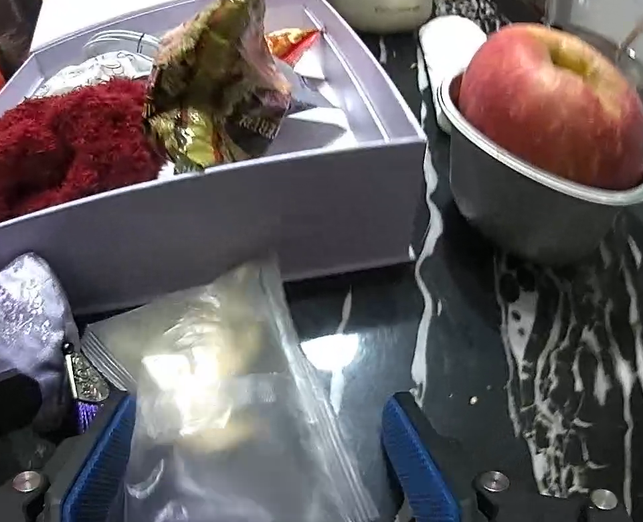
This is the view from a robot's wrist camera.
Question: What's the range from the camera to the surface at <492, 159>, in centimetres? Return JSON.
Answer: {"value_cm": 12.5}

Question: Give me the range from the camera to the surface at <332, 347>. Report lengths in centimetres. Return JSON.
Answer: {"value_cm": 14.4}

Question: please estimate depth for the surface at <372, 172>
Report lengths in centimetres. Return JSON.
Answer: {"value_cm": 12.8}

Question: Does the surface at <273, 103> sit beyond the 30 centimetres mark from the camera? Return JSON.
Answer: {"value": false}

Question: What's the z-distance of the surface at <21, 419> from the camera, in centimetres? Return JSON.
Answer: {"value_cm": 9.0}

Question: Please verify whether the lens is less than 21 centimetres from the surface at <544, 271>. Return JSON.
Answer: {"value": true}

